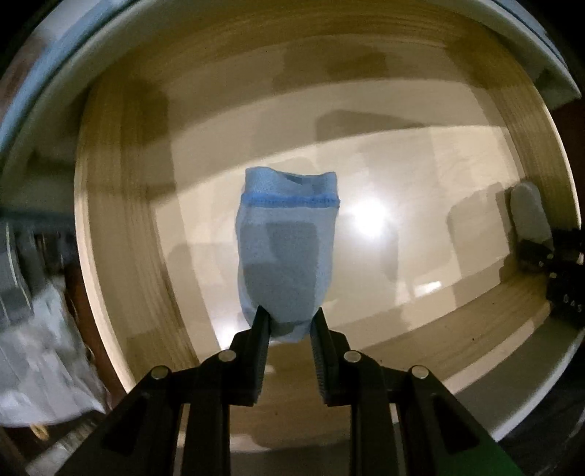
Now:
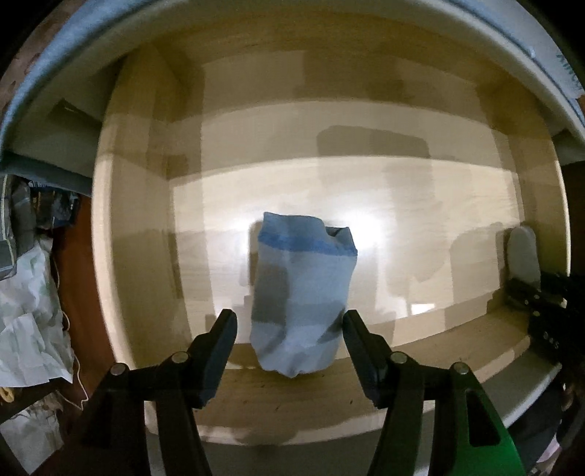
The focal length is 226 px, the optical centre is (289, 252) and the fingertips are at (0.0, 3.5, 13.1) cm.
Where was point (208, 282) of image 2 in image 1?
[203, 297]
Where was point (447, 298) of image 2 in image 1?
[453, 273]
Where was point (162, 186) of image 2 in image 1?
[142, 209]
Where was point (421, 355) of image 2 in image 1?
[428, 341]
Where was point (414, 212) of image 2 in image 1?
[403, 187]
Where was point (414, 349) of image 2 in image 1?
[422, 334]
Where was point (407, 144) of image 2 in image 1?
[391, 117]
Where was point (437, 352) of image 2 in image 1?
[447, 335]
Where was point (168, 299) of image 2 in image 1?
[166, 317]
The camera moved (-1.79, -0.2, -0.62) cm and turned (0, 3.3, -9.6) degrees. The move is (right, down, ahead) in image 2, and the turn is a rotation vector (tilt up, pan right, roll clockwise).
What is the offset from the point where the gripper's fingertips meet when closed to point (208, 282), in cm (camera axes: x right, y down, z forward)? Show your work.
Same point in image 1: (203, 297)
Lens distortion: too large to triangulate
Depth ≈ 16.2 cm
Right of the camera ≈ -6.1 cm
Down from the camera ≈ 2.3 cm
Offset = (right, down, depth) - fingertips = (-6.1, 2.3, 16.2) - (0.0, 3.5, 13.1) = (-6.1, -1.2, 3.1) cm
If I closed now, would that point be between the fingertips? no
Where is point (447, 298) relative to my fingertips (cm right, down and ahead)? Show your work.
Same point in image 1: (453, 273)
Lens distortion: too large to triangulate
Depth ≈ 16.6 cm
Right of the camera ≈ 14.5 cm
Down from the camera ≈ 4.2 cm
Offset = (right, down, depth) - fingertips = (14.5, 4.2, 16.6) - (0.0, 3.5, 13.1) = (14.5, 0.7, 3.5) cm
If I closed now, would that point be between the fingertips? no
